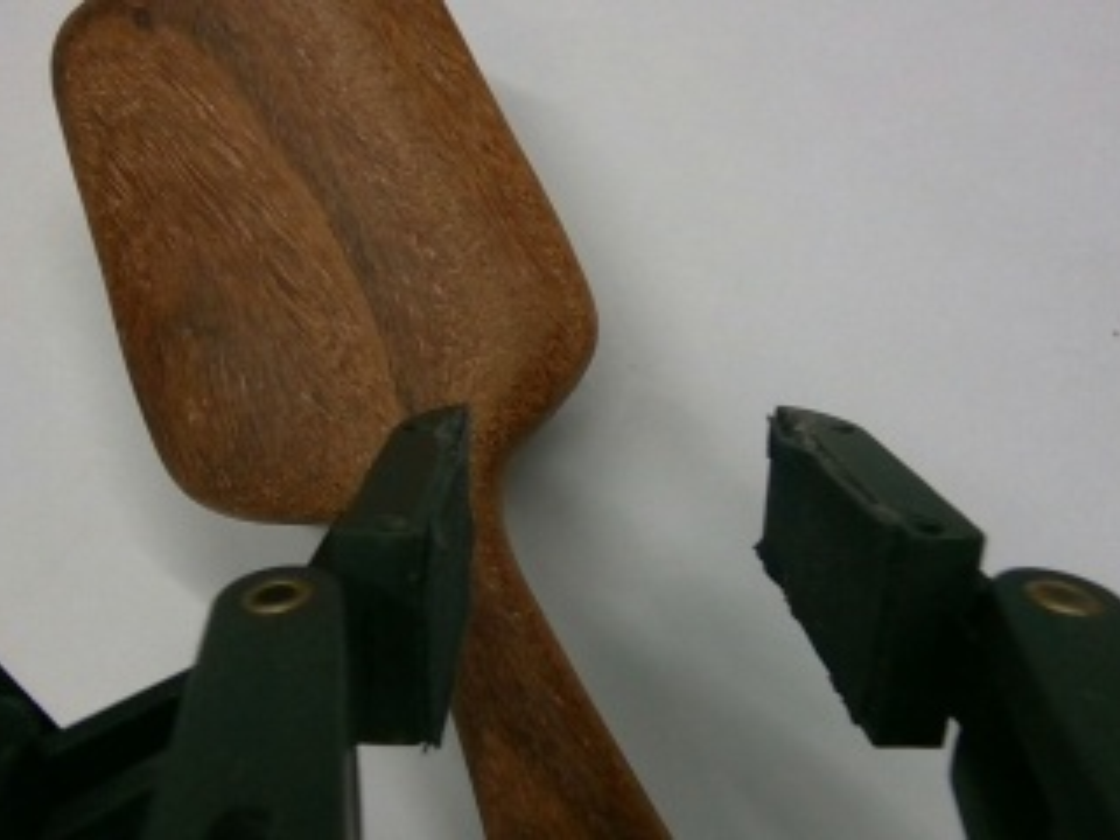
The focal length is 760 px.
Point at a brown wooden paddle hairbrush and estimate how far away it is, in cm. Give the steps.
Location: (348, 288)
Opposite edges: (174, 472), (586, 361)
Apparent size = sqrt((586 - 174)^2 + (472 - 361)^2) = 427 px
True size ≈ 7.4 cm
Distance = focal length * true size / apparent size = 760 * 7.4 / 427 = 13.2 cm
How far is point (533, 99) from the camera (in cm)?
20.7
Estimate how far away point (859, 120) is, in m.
0.199
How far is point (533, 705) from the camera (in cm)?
11.4
